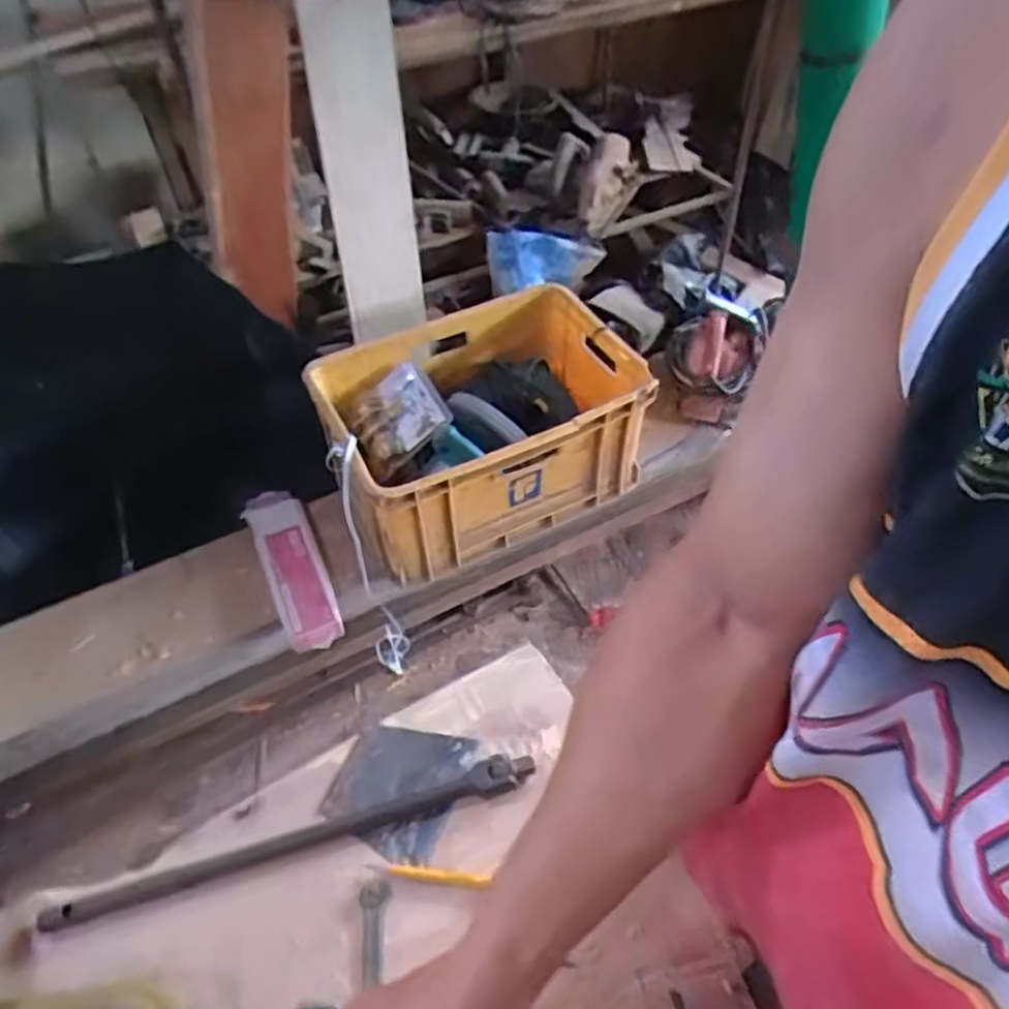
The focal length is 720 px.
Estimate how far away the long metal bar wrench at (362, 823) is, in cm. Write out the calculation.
Edge pixels: (37, 929), (535, 760)
True size across the line of sight ≈ 40.1 cm
Apparent size = √((535 − 37)² + (929 − 760)²) = 526 px
Distance from the camera = focal length × true size / apparent size = 720 × 40.1 / 526 = 54.9 cm
